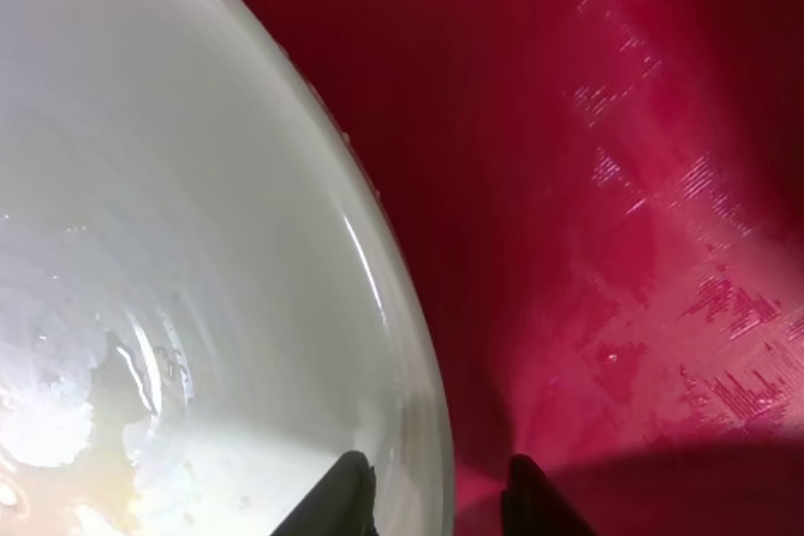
the white plate at [157, 330] lateral displacement ... left: 2.0 in
the white plate at [157, 330] distance along gripper axis ... 0.6 in
